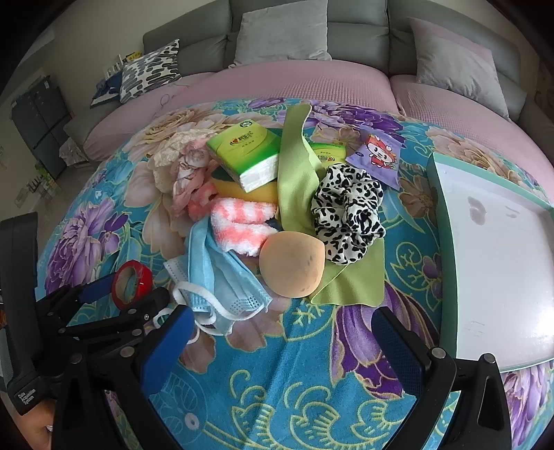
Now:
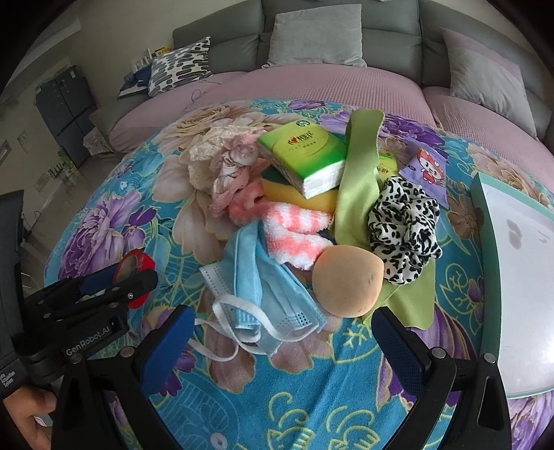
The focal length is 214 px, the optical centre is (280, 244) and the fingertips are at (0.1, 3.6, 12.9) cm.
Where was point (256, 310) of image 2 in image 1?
[205, 292]
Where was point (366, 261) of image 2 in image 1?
[304, 243]
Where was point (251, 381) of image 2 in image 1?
[213, 361]
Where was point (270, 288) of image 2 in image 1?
[223, 275]
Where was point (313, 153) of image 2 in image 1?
[250, 151]
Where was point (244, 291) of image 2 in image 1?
[196, 277]
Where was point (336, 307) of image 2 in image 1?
[281, 288]
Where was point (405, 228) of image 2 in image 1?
[344, 210]
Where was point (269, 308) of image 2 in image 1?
[222, 293]
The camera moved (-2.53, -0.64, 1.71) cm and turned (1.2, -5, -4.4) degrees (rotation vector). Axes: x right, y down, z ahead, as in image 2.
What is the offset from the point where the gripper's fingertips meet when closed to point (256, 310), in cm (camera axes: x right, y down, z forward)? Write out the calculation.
Match in image 1: (205, 292)
Lens distortion: too large to triangulate
Depth ≈ 11.4 cm
Right of the camera = (x − centre x) × depth / focal length = (256 − 280) × 11.4 / 214 = -1.3 cm
Down from the camera = (y − centre y) × depth / focal length = (310 − 244) × 11.4 / 214 = 3.5 cm
Offset = (right, down, depth) − fingertips = (-1.3, 3.5, 11.4) − (0.1, 3.6, 12.9) = (-1.4, -0.1, -1.5) cm
Between the fingers? yes
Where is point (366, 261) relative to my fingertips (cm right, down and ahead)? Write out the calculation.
Match in image 1: (304, 243)
Lens distortion: too large to triangulate
Depth ≈ 12.9 cm
Right of the camera ≈ 5.5 cm
Down from the camera ≈ 1.1 cm
Offset = (right, down, depth) − fingertips = (5.5, 1.1, 12.9) − (0.1, 3.6, 12.9) = (5.4, -2.5, 0.0) cm
Between the fingers? no
